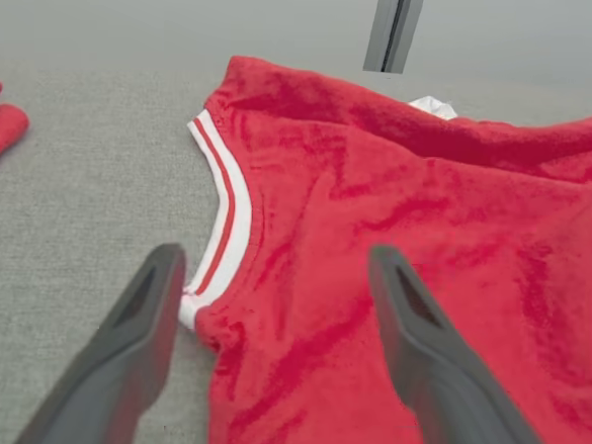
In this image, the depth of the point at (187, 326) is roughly 17.8 cm.
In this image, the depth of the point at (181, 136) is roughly 28.5 cm.
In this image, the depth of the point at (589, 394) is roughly 16.7 cm.
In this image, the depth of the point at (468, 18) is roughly 70.7 cm.
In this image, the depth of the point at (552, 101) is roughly 41.4 cm.
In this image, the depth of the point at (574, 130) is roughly 27.2 cm.
